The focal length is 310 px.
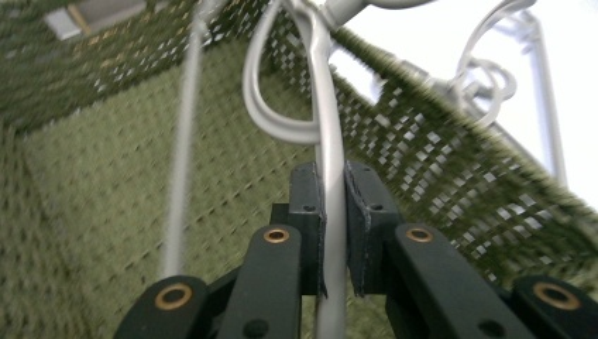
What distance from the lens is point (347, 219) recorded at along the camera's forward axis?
3.77 inches

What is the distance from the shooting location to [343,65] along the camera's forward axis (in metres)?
0.358

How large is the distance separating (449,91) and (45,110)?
0.414 metres

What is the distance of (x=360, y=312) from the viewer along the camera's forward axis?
9.08 inches

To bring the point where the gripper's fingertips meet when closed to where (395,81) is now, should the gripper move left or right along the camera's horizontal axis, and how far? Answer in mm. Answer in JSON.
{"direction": "right", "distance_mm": 51}

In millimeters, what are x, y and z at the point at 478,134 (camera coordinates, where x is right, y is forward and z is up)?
(96, 163, 19)

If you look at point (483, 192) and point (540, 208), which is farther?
point (483, 192)

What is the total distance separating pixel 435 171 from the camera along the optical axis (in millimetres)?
213

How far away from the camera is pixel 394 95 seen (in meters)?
0.202

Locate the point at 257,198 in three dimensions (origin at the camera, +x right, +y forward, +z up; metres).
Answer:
(-0.037, 0.267, -0.025)

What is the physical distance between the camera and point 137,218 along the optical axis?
25.6 cm

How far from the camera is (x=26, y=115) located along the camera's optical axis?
0.284m

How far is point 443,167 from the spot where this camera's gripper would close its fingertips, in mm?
125

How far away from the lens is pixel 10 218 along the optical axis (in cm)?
20.8

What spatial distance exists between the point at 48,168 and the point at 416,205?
32.9 cm

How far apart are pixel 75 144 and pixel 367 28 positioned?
355 mm

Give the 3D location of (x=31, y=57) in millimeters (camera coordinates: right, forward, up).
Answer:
(-228, 259, 96)

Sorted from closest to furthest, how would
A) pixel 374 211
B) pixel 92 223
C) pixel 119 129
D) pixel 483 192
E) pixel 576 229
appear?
pixel 374 211
pixel 576 229
pixel 483 192
pixel 92 223
pixel 119 129

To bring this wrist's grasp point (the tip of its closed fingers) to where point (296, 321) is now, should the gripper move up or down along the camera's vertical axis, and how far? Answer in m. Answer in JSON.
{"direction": "down", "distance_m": 0.017}

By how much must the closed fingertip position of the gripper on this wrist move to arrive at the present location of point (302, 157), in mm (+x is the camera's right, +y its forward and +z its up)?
(-7, 174, 19)

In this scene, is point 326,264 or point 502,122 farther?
point 502,122

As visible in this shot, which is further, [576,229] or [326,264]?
[576,229]

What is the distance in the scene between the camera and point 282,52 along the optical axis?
11.82 inches

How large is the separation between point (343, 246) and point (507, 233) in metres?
0.153

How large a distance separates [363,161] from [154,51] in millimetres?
246

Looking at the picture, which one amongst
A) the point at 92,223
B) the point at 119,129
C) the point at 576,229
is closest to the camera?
the point at 576,229

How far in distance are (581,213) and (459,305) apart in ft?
0.470
